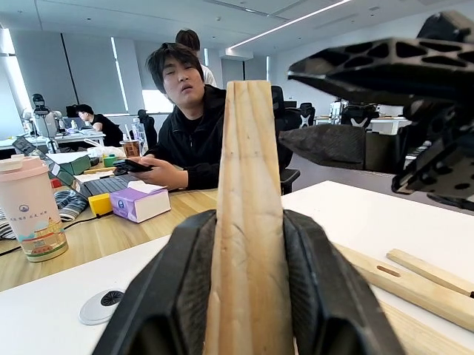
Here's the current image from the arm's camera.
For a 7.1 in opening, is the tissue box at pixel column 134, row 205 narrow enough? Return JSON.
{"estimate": true}
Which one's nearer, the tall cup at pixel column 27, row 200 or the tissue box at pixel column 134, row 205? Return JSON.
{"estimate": "tall cup"}
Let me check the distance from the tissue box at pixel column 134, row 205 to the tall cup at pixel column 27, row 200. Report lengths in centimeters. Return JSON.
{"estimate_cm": 18.8}
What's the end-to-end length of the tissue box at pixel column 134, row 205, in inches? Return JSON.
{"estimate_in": 5.7}
